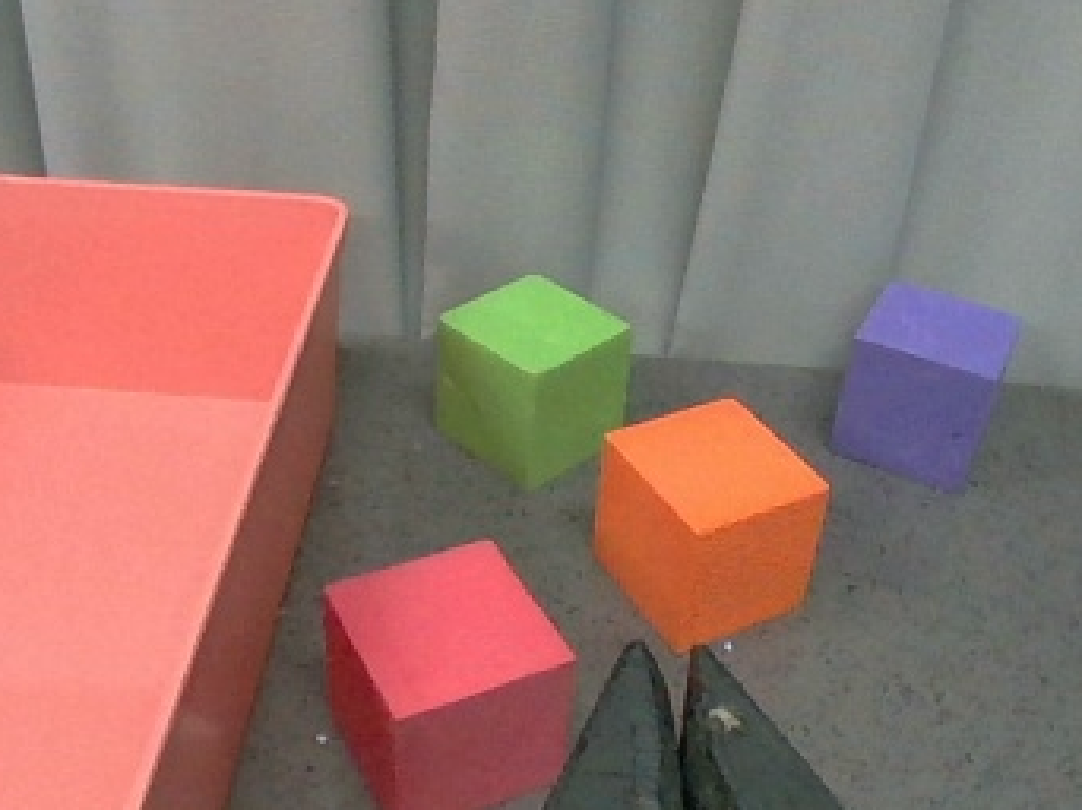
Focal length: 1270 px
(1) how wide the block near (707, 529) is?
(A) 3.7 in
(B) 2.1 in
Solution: (A) 3.7 in
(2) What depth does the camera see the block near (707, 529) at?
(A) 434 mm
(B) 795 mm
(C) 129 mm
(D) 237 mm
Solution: (A) 434 mm
